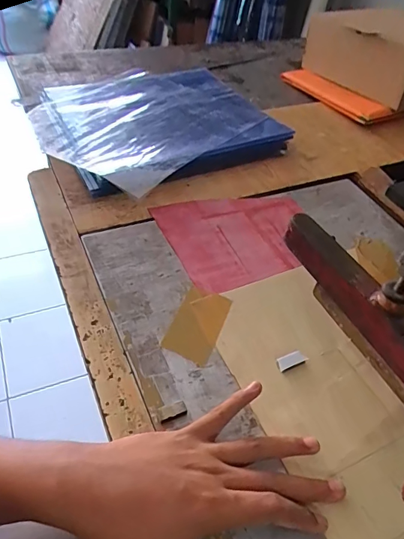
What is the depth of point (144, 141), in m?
0.644
